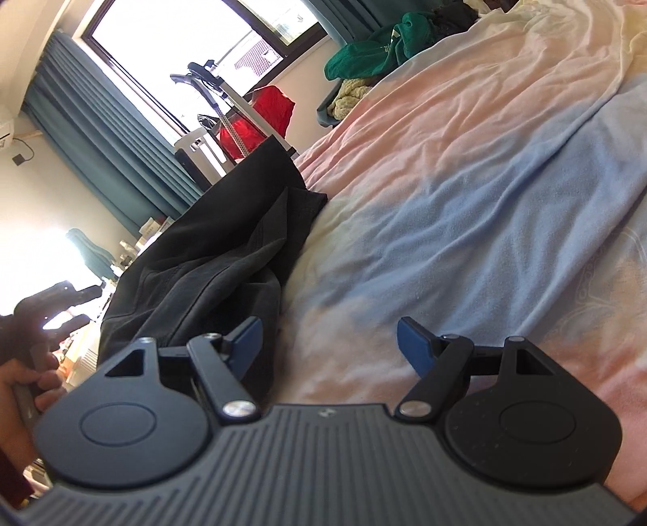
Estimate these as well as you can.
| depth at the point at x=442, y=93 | 37.2 cm |
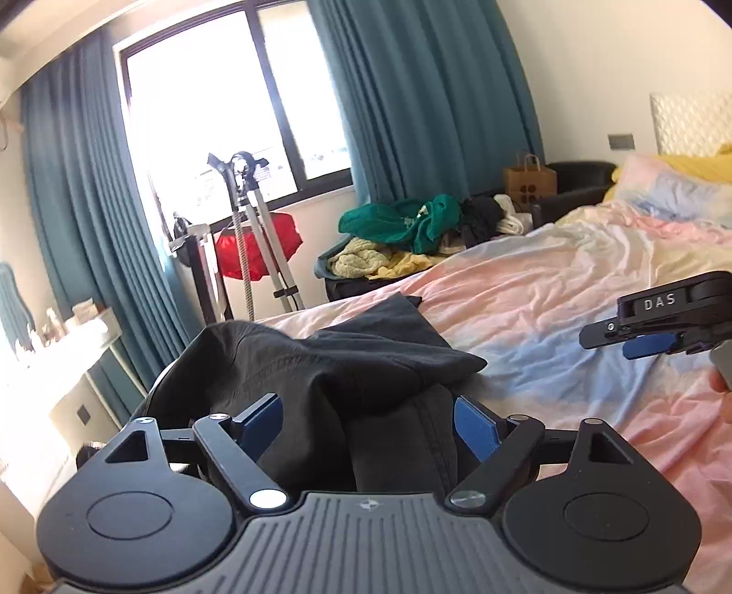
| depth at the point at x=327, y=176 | 181.1 cm |
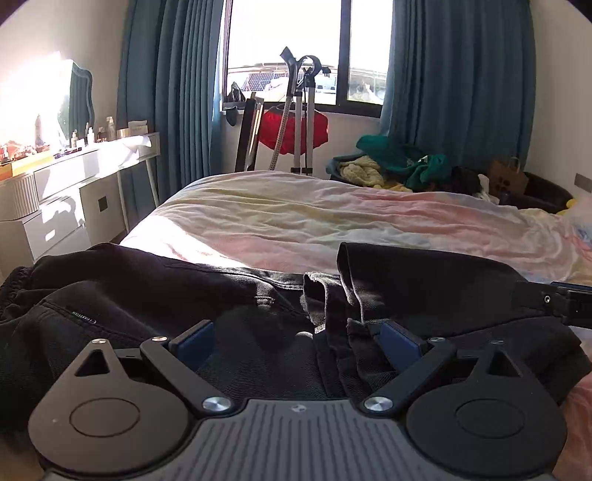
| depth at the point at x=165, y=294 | 24.0 cm |
